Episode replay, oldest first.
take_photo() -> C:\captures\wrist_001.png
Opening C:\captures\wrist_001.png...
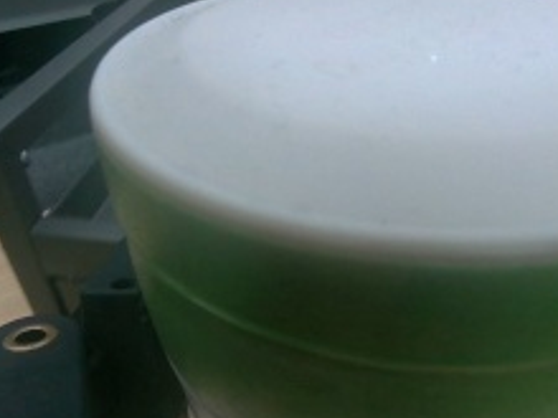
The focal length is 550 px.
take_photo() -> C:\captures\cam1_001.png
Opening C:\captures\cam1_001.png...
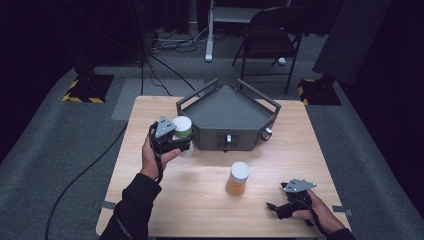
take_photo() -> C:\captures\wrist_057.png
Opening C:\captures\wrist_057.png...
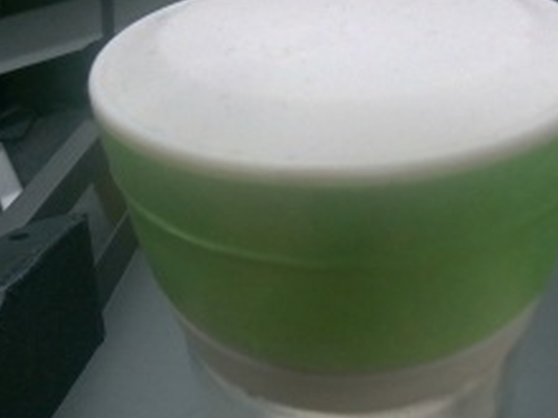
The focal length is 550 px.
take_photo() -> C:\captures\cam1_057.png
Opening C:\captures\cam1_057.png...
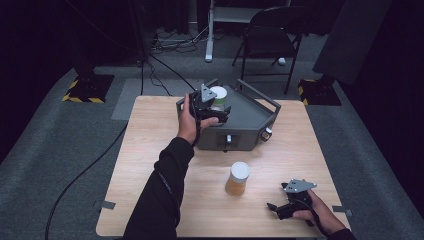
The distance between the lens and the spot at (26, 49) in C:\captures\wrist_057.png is 62.7 inches.
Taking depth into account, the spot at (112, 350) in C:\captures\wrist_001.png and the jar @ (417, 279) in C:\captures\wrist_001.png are 2.0 inches apart.
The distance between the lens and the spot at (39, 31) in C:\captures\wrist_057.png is 63.3 inches.
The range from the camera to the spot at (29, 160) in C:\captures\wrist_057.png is 64.8 inches.
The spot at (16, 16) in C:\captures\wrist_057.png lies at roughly 62.5 inches from the camera.
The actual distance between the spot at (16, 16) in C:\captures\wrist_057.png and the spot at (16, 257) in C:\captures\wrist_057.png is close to 68.5 inches.
